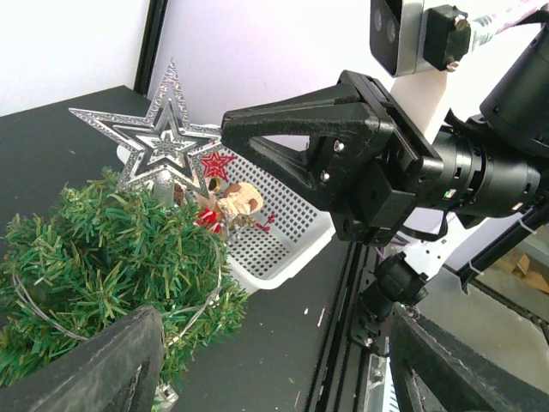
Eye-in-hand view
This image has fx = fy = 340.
For the fingers to point straight at the silver star topper, how much horizontal and vertical travel is needed? In centimeters, please. Tell me briefly. Just 6.5 cm left and 2.3 cm up.
How much more must the gripper move forward for its fingers to be level with the silver star topper? In centimeters, please. Tell me briefly. Estimated 11.3 cm.
